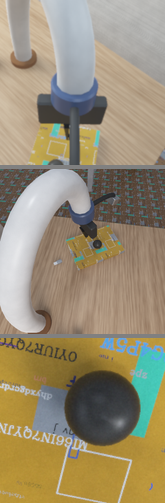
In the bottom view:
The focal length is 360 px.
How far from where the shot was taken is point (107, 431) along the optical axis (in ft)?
0.614

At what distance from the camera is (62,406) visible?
8.83 inches

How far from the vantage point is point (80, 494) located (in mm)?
242

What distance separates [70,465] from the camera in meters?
0.236
